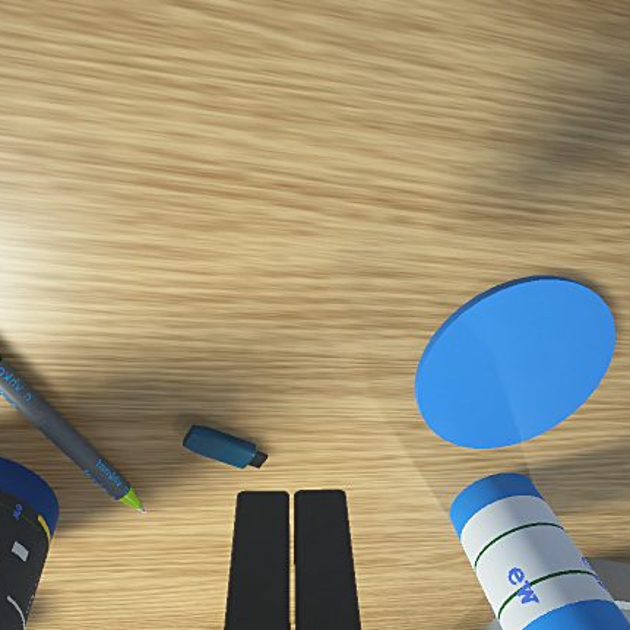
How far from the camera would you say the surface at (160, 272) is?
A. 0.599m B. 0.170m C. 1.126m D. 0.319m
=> B
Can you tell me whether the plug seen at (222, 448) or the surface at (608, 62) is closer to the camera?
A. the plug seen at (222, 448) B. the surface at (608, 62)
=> B
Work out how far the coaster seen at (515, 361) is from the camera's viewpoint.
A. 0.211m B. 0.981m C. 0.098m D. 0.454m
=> A
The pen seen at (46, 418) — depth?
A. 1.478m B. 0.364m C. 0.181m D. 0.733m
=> C
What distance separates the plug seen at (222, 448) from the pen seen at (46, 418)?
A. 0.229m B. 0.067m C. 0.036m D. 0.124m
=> B
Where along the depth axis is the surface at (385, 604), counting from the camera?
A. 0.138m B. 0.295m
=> B
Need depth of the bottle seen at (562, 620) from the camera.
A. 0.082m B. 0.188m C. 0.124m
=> B
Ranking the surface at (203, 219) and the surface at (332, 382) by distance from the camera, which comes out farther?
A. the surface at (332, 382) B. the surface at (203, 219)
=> A
